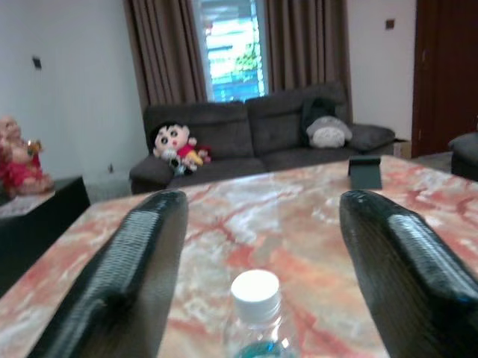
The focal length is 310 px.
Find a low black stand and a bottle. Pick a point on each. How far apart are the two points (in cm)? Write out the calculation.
Low black stand: pixel (364, 167), depth ~ 69.9 cm
Bottle: pixel (259, 330), depth ~ 17.9 cm
Offset across the image ~ 29.2 cm
Depth offset = 69.9 - 17.9 = 52.0 cm
Total distance = sqrt(offset across the image**2 + depth offset**2) = sqrt(29.2**2 + 52.0**2) = 59.6 cm
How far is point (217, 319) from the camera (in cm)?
34.6
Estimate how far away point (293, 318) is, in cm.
33.4
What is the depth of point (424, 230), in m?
0.066
